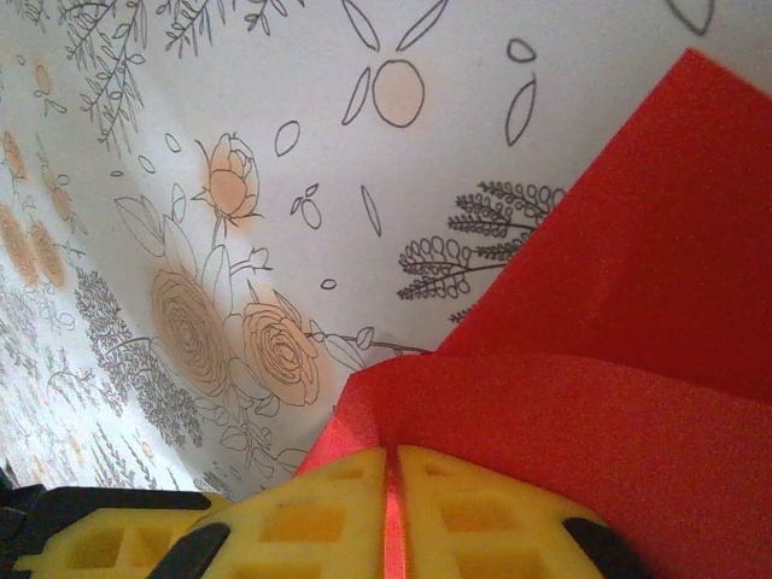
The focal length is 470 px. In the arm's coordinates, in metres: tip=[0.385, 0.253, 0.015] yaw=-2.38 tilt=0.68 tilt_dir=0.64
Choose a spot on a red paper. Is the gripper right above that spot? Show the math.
Red paper: at (644, 276)
Spot straight below the gripper: (399, 465)
Gap right in the image ≈ 0.037 m
Gap up in the image ≈ 0.048 m
Image right, in the arm's axes = (cos(yaw), sin(yaw)) = (cos(-2.38), sin(-2.38)) = (-0.724, -0.690)
Image up, in the arm's axes = (-sin(yaw), cos(yaw)) = (0.690, -0.724)
Move = gap right × image right + gap up × image up = 0.037 × (-0.724, -0.690) + 0.048 × (0.690, -0.724) = (0.006, -0.060) m
New position = tip + move = (0.385, 0.253) + (0.006, -0.060) = (0.391, 0.193) m
Distance to move = √(0.006² + (-0.060)²) = 0.060 m
Lined up (within 0.02 m)? 0.060 ≥ 0.02, so no
